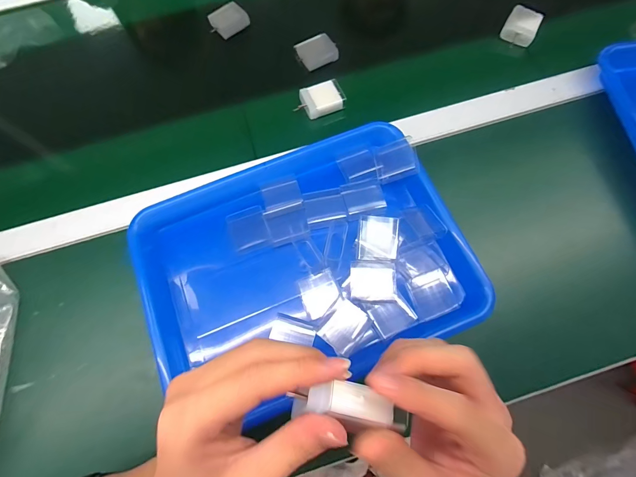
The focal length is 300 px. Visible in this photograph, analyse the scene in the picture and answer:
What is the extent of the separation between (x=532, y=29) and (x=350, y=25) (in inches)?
27.51

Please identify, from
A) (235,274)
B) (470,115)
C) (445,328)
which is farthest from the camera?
(470,115)

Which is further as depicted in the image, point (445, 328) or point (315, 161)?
point (315, 161)

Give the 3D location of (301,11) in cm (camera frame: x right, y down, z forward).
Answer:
(-5.3, -72.0, 95.9)

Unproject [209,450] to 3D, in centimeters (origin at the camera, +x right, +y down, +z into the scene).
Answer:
(-5.3, 10.3, 14.6)

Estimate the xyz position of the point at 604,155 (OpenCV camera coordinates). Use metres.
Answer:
(0.371, -0.108, 0.392)

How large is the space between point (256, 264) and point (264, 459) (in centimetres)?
21.0

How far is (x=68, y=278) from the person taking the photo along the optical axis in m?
0.35

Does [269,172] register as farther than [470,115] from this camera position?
No

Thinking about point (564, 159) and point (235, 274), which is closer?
point (235, 274)

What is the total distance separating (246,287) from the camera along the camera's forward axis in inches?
13.31

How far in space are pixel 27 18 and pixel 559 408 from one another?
5.499 feet

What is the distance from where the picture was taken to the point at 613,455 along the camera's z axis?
83.6cm

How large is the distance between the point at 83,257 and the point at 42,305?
63 mm

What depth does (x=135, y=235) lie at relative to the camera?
12.94 inches

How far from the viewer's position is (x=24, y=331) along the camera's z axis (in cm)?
32.6

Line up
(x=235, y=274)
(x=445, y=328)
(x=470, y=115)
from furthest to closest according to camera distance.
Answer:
1. (x=470, y=115)
2. (x=235, y=274)
3. (x=445, y=328)

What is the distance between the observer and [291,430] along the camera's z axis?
15.4 centimetres

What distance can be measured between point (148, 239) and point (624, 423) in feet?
4.07

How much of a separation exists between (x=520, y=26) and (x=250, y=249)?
47.9 centimetres

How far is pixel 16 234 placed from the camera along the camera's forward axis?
0.36m

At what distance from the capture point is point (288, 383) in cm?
14.8

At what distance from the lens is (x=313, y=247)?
0.34 meters
